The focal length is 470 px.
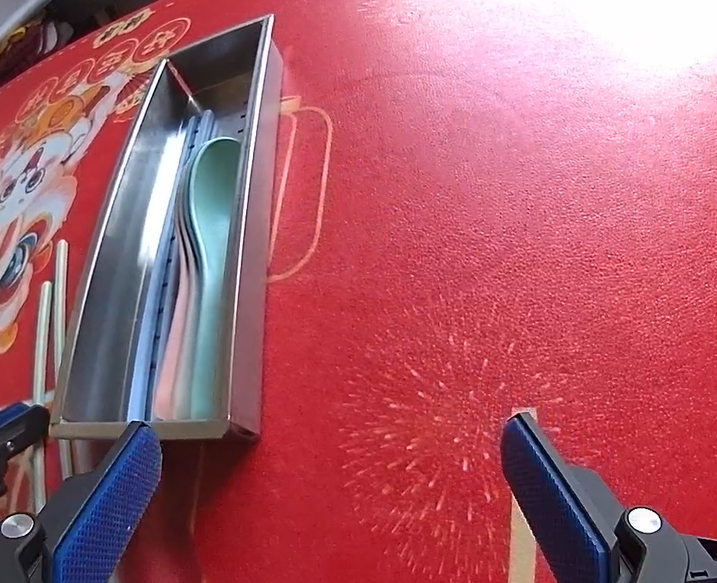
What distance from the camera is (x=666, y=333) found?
0.163 meters

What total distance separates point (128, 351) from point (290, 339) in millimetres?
94

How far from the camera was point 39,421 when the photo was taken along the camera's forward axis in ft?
0.693

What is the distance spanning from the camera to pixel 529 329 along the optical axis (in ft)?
0.596

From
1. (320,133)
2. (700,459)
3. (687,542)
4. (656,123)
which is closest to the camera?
(687,542)

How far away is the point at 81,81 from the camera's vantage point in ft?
1.453

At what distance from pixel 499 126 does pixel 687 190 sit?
10.7cm

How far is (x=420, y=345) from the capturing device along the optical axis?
0.191m

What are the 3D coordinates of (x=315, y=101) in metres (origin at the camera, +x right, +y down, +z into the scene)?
(-0.026, -0.122, 0.286)

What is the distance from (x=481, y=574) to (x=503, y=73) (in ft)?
0.862

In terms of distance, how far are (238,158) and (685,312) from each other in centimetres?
22.6

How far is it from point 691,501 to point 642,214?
5.03 inches

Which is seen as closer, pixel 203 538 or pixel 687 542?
pixel 687 542

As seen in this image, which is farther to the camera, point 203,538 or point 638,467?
point 203,538

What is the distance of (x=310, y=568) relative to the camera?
158 millimetres

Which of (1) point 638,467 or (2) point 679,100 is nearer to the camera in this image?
(1) point 638,467

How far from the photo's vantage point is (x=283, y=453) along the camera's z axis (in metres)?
0.183

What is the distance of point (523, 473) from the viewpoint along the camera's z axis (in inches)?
3.92

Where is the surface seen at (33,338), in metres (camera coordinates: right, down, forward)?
(-0.217, 0.031, 0.260)

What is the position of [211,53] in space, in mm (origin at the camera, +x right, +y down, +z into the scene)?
(-106, -178, 306)

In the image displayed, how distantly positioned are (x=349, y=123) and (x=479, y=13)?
5.66 inches

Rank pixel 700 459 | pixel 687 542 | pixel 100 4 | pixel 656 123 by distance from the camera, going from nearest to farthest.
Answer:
pixel 687 542 < pixel 700 459 < pixel 656 123 < pixel 100 4

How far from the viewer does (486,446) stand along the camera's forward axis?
16.5cm
